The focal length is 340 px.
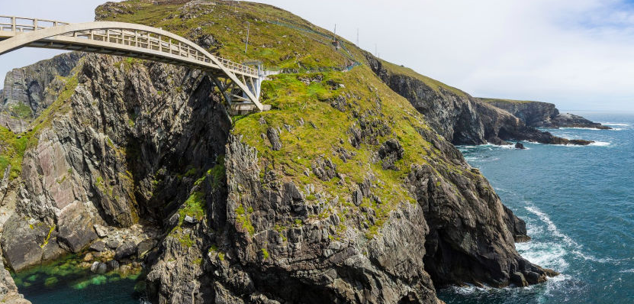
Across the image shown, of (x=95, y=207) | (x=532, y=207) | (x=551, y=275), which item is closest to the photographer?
(x=551, y=275)

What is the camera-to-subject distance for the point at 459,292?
136 feet

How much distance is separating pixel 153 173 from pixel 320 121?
29788 millimetres

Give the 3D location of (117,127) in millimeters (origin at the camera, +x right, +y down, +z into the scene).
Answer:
(-32950, -4114, 55773)

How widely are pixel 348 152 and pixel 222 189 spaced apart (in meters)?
15.9

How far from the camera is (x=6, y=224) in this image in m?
45.8

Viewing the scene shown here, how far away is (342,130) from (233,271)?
22457 mm

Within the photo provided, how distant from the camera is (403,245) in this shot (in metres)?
36.8

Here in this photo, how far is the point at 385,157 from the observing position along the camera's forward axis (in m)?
46.8

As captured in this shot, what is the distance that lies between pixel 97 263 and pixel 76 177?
52.3ft

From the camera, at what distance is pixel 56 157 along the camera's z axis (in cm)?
5068

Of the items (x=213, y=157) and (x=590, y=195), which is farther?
(x=590, y=195)

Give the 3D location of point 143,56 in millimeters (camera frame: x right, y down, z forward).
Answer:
(-17572, -9648, 34283)

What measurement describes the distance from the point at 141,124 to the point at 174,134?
6833mm

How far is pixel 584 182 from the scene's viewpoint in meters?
76.9

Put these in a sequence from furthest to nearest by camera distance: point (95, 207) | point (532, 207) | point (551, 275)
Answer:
point (532, 207), point (95, 207), point (551, 275)

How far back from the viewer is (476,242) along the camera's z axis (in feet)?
144

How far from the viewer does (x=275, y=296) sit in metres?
33.7

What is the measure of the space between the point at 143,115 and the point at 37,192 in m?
17.9

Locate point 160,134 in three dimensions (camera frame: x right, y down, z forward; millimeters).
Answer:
(-24934, -2747, 53733)

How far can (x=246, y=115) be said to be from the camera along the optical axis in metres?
45.5

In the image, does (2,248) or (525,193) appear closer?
(2,248)

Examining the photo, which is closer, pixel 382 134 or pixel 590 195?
pixel 382 134
